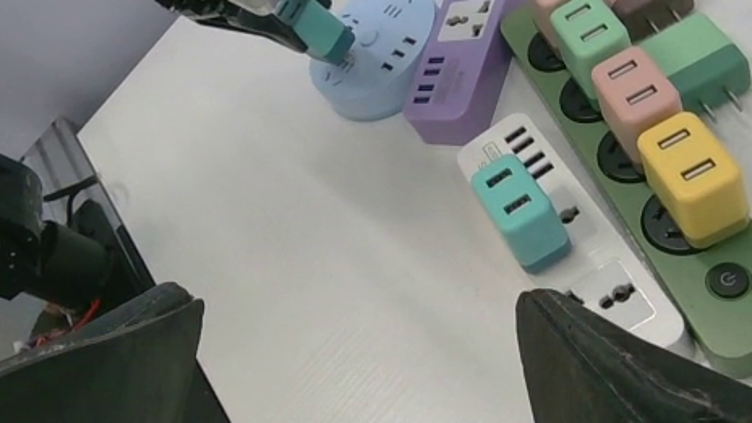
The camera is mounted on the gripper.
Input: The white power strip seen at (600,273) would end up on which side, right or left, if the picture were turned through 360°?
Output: right
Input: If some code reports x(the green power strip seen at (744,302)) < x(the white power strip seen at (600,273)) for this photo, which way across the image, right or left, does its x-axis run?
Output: left
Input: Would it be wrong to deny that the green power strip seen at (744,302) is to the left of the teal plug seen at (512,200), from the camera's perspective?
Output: no
